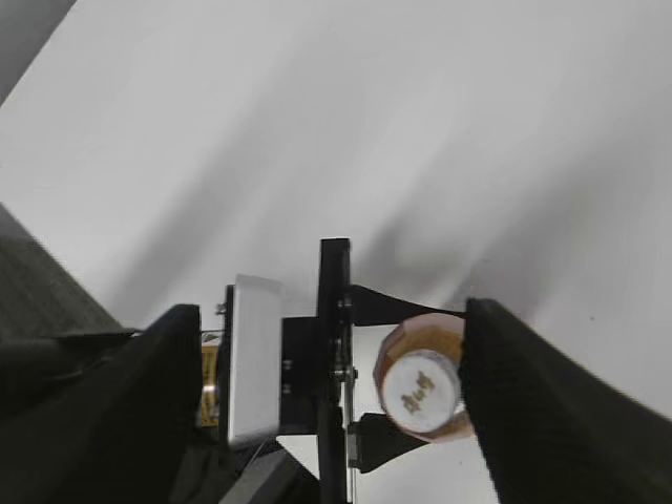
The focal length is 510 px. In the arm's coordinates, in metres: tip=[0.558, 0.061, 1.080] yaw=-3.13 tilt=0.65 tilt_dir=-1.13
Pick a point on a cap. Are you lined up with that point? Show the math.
Cap: pixel (421, 390)
Where the gripper would land if it went straight down: (414, 326)
Offset right in the picture ≈ 0.009 m
Offset up in the picture ≈ -0.023 m
Picture right, in the arm's axes = (cos(yaw), sin(yaw)) = (cos(-3.13), sin(-3.13)) = (-1.000, -0.012)
Picture up, in the arm's axes = (-sin(yaw), cos(yaw)) = (0.012, -1.000)
Move = offset right * picture right + offset up * picture up = 0.009 * (-1.000, -0.012) + (-0.023) * (0.012, -1.000) = (-0.009, 0.023) m
Target = tip + move = (0.558, 0.061) + (-0.009, 0.023) = (0.549, 0.084) m
Length of the move = sqrt((-0.009)^2 + 0.023^2) = 0.025 m
Lined up (within 0.02 m)? 0.025 >= 0.02, so no
